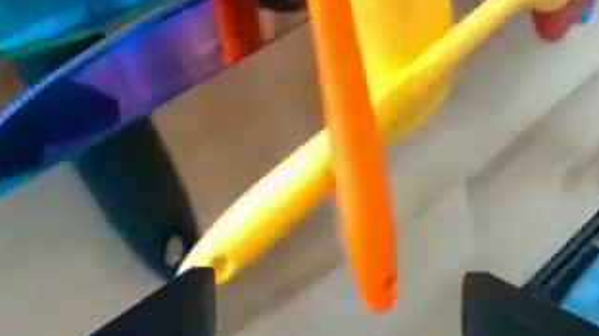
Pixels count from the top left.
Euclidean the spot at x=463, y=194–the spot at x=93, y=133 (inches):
7.0
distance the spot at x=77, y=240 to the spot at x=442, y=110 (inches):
5.8
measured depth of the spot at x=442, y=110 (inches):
9.6
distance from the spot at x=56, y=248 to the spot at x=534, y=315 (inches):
4.8
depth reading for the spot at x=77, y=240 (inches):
6.4
